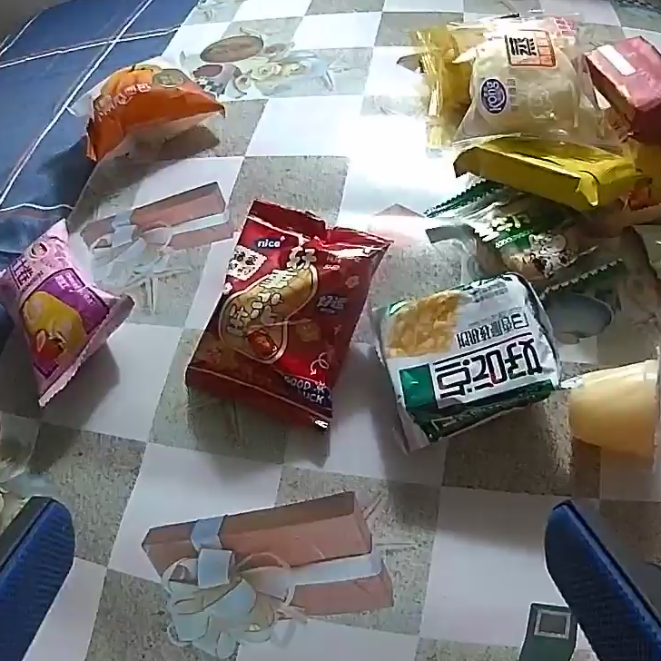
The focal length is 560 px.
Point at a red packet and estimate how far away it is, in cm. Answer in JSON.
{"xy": [275, 339], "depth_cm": 23.3}
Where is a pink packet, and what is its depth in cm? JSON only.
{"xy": [64, 314], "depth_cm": 25.3}
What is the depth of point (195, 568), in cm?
21.4
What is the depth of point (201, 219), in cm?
31.4
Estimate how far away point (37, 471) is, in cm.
25.3
